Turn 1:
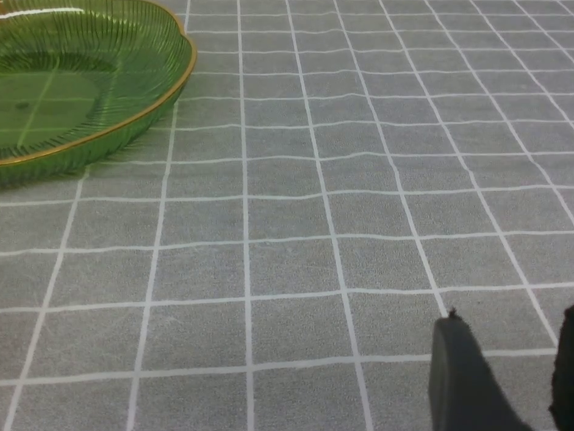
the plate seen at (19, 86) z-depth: 43.4 cm
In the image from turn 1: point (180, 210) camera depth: 33.7 cm
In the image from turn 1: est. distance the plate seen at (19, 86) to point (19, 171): 14.3 cm
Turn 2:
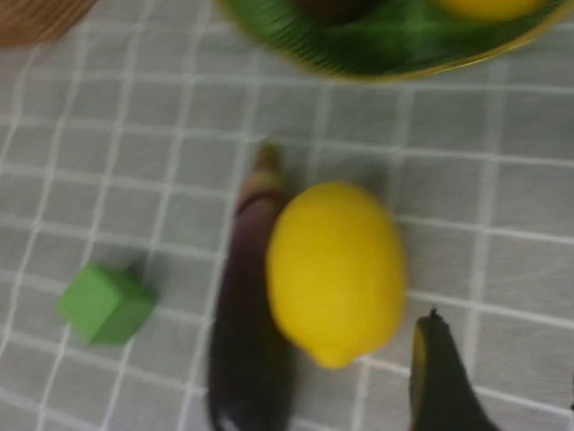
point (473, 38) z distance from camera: 30.3 cm
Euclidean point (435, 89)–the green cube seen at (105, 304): 22.6 cm
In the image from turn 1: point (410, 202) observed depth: 34.8 cm
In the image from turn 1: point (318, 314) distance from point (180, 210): 11.2 cm
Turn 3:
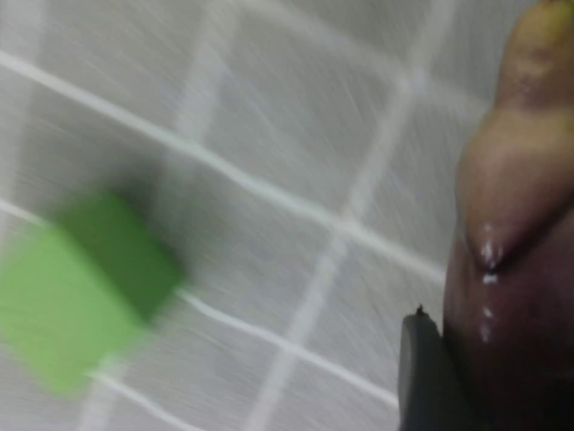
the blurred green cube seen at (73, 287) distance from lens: 14.3 cm
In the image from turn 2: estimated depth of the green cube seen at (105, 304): 31.8 cm
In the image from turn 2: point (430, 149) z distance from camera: 31.0 cm
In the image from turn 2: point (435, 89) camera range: 31.9 cm
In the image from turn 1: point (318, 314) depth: 28.0 cm
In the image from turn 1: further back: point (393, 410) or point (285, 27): point (285, 27)
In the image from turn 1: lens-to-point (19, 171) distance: 32.3 cm
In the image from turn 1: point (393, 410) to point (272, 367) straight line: 5.8 cm
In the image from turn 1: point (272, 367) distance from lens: 25.7 cm
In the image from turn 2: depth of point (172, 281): 34.8 cm
